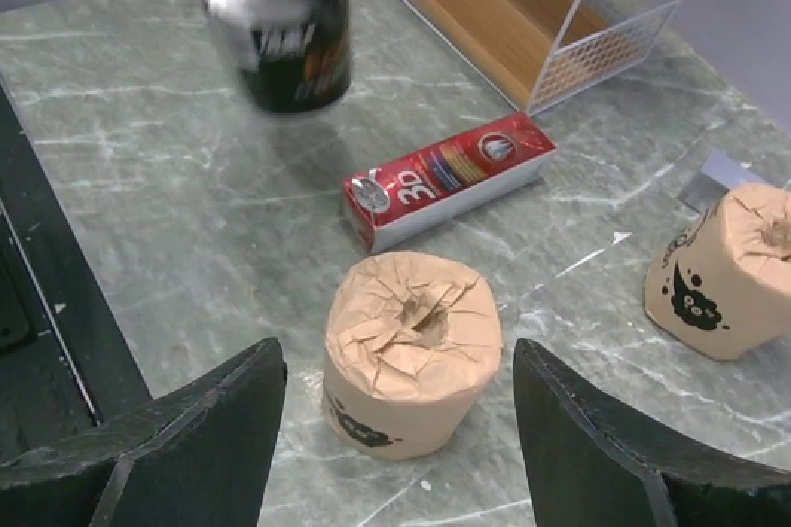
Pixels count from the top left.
In a 180-degree rotated copy of this photo, is the gripper to the left of the tan roll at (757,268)? No
If the left and right halves of the photo were swapped, would the tan roll end up in the right half? No
